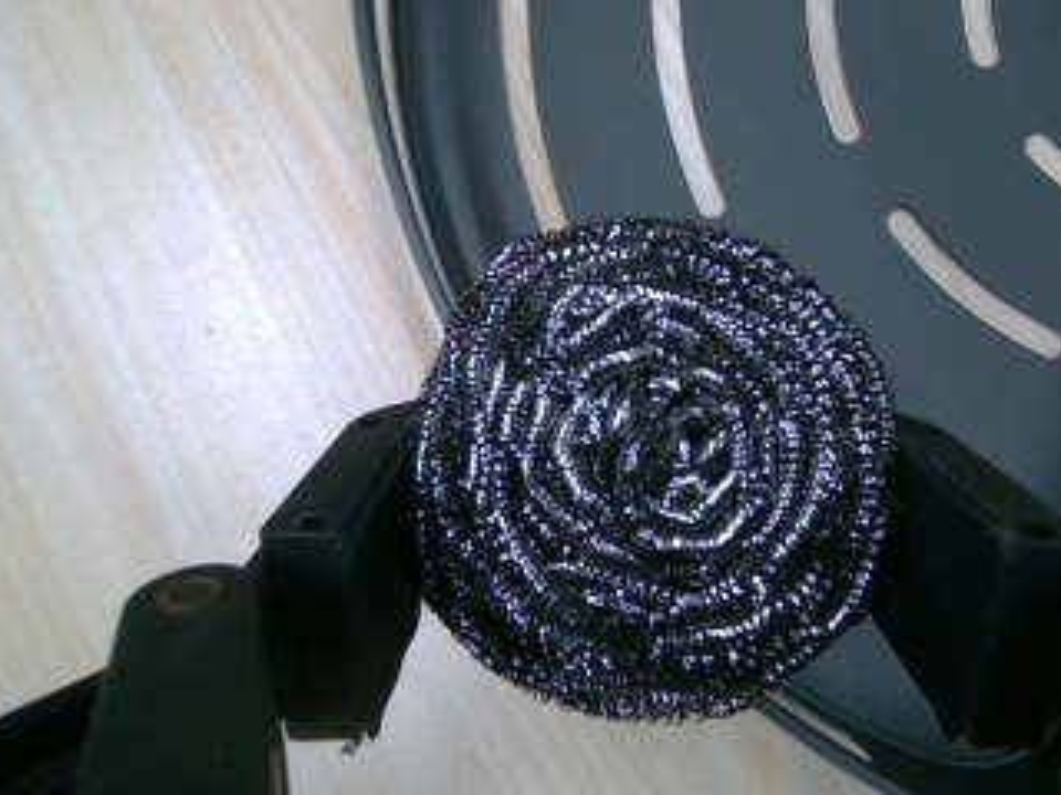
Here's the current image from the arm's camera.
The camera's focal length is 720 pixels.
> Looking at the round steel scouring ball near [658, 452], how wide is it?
Approx. 4.5 centimeters.
